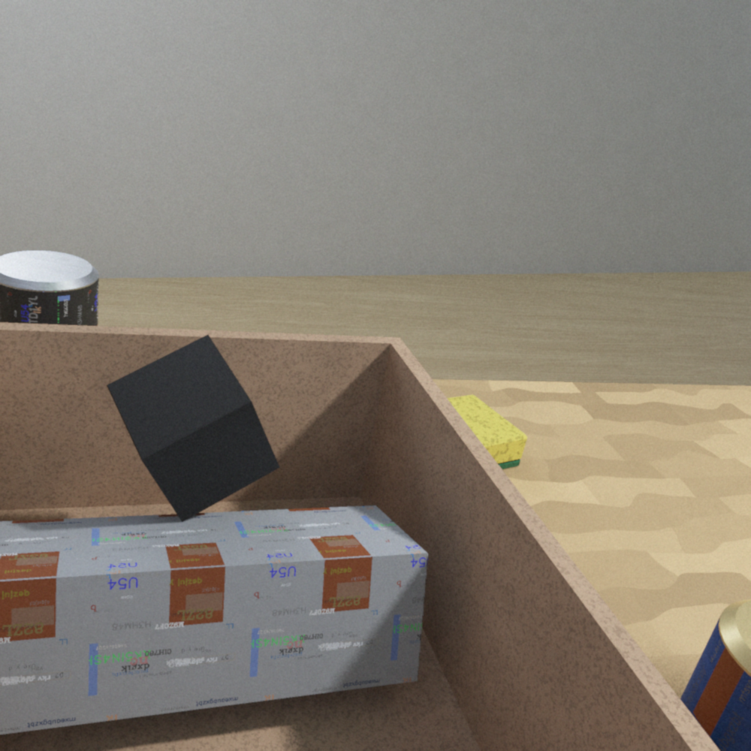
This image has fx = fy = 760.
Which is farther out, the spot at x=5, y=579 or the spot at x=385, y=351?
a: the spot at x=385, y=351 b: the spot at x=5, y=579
a

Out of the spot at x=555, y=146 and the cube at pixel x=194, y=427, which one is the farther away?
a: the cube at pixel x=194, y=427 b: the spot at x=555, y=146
b

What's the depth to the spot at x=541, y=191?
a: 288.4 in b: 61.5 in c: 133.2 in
c

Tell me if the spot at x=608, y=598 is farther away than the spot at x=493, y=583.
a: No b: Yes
b

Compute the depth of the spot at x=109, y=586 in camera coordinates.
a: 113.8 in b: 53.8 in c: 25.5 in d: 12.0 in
d

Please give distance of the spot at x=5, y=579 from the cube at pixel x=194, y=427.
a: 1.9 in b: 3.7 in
b

